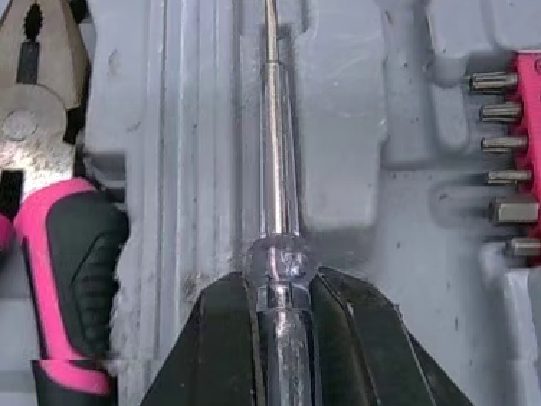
Query: The spot at 321,304 and the spot at 154,396: which one is nearer to the camera? Tell me briefly.
Result: Pretty sure it's the spot at 154,396.
Query: The spot at 417,75 is how far from the spot at 535,255? No need to be exact. Tell me briefly.
Result: Best guess: 5 centimetres.
Query: Next, the distance between the spot at 202,305 and the spot at 321,304. No need to be exact. Tell me briefly.
Result: Looks like 2 centimetres.
Query: Is it the spot at 202,305 or the spot at 97,252 that's closer to the camera? Tell me briefly.
Result: Looks like the spot at 202,305.
Query: what is distance of the spot at 53,61 to the camera
No need to be exact. Tell me briefly.
Result: 12 centimetres, roughly.
Query: How far away does the spot at 417,75 sit from the point where this was shot? No need to be exact. Tell me briefly.
Result: Looks like 13 centimetres.
Query: Looking at this photo, what's the depth of the spot at 535,255? No need to be exact. Tell me briefly.
Result: 11 centimetres, roughly.
